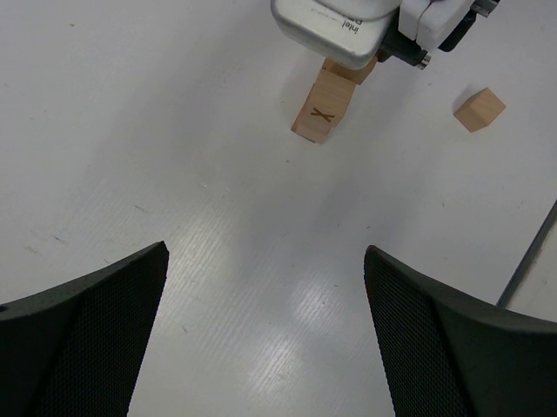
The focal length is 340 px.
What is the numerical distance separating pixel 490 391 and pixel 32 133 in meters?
0.425

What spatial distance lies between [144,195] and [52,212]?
0.309 ft

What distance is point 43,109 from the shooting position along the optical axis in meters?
0.351

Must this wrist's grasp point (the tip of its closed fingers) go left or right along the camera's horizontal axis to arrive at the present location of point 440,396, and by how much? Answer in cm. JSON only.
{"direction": "right", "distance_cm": 4.4}

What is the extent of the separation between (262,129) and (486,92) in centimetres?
23.9

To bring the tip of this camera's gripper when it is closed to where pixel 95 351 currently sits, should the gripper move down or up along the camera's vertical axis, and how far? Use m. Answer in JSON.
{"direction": "down", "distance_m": 0.021}

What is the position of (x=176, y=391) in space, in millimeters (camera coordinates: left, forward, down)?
(103, 345, 185)

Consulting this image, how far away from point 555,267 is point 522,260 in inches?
1.36

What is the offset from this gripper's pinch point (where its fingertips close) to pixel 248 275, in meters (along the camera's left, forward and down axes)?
(0.024, 0.207, 0.050)

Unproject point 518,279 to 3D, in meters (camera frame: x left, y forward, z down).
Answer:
(-0.269, 0.376, 0.077)

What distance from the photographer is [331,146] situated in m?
0.370

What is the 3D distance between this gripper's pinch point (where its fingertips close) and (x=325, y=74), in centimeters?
17.7

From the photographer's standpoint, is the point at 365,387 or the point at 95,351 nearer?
the point at 95,351

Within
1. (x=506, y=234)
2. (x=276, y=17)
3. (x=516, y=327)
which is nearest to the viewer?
(x=516, y=327)

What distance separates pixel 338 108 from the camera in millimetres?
265

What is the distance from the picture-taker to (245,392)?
35.0cm

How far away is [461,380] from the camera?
0.069 meters

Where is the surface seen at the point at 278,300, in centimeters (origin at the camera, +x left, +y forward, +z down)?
(-0.2, 35.7, 9.4)

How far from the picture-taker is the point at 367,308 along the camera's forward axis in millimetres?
363

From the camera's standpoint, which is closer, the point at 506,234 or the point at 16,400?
the point at 16,400

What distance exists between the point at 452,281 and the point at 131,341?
1.161ft

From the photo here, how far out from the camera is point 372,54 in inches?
4.65

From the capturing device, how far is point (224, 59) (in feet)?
1.202

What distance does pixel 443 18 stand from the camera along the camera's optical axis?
102 millimetres

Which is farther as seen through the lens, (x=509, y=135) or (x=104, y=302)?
(x=509, y=135)

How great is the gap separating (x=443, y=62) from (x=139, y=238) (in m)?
0.386

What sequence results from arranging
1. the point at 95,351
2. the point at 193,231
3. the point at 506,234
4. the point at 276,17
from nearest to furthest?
the point at 95,351
the point at 276,17
the point at 193,231
the point at 506,234
